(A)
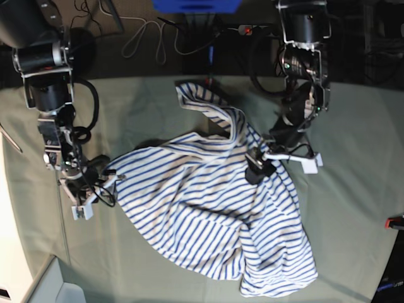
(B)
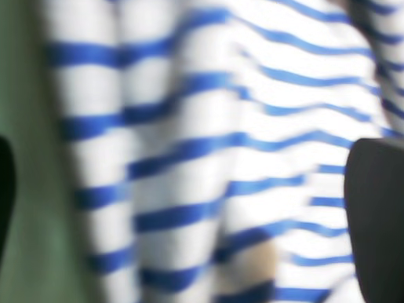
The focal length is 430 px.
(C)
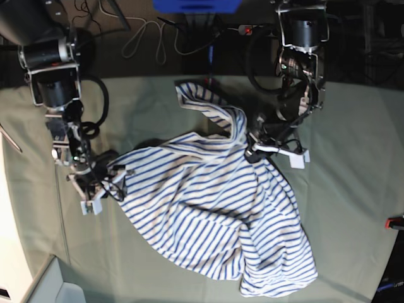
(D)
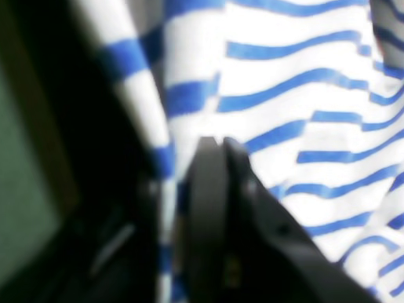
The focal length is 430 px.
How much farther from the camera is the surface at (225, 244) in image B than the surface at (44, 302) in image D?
3.5 inches
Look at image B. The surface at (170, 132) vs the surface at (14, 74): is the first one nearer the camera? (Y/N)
N
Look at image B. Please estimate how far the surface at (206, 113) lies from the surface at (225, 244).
1.8 inches
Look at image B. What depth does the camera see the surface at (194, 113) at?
5.6 inches
